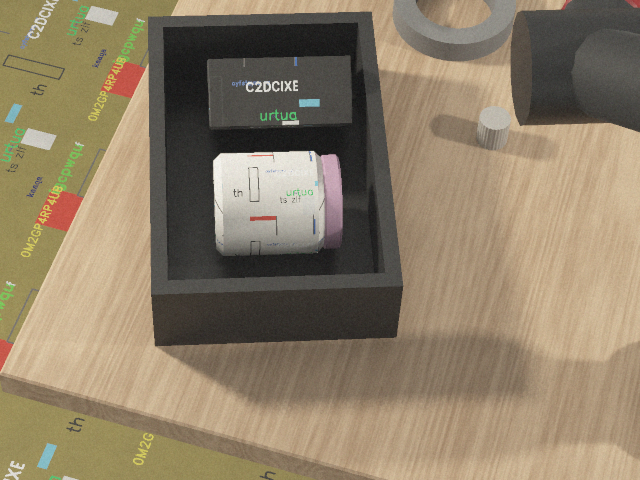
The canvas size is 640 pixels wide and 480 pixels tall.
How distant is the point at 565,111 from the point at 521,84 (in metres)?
0.046

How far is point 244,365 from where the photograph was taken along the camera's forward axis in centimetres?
142.6

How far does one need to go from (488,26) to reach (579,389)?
385 millimetres

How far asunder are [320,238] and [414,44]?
0.280 metres

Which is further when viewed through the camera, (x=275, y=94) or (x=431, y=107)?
(x=431, y=107)

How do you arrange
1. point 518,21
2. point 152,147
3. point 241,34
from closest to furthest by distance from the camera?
point 518,21 → point 152,147 → point 241,34

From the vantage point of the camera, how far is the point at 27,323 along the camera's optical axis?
1443 millimetres

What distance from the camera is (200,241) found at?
1495 mm

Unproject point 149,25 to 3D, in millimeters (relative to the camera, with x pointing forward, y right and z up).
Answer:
(1544, -151, 190)

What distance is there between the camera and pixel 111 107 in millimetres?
2808

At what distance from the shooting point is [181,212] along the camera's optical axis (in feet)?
4.963

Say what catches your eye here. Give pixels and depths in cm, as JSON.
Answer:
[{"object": "jar", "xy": [277, 203], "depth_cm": 142.5}, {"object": "box", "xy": [279, 92], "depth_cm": 149.4}]

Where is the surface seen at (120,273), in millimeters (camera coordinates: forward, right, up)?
(1476, -169, -28)

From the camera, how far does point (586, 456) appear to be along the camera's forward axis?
1.388m

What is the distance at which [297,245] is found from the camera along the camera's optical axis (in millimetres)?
1446

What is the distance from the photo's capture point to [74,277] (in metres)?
1.472

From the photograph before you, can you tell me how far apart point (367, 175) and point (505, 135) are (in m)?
0.138

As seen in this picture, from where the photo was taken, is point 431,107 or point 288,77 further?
point 431,107
